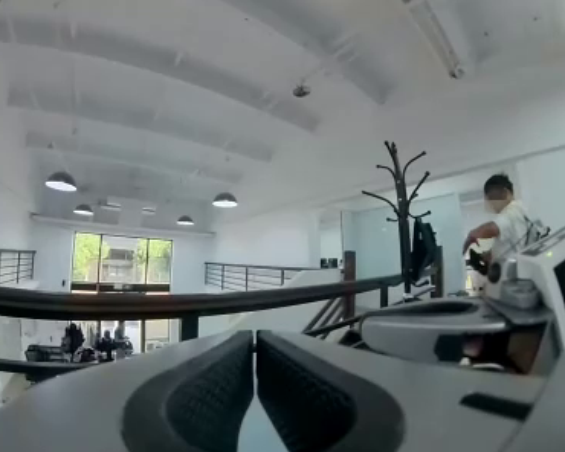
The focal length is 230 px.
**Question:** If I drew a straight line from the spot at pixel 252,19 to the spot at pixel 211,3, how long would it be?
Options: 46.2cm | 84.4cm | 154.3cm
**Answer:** 46.2cm

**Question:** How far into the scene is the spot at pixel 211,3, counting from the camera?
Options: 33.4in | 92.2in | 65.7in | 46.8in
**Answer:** 65.7in

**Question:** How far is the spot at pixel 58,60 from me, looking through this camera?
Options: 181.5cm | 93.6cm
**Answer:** 181.5cm

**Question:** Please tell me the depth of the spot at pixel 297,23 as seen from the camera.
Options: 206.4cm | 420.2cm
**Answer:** 206.4cm

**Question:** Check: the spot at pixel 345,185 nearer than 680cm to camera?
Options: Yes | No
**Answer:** Yes

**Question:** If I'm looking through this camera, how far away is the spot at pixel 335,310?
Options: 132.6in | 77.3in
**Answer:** 132.6in

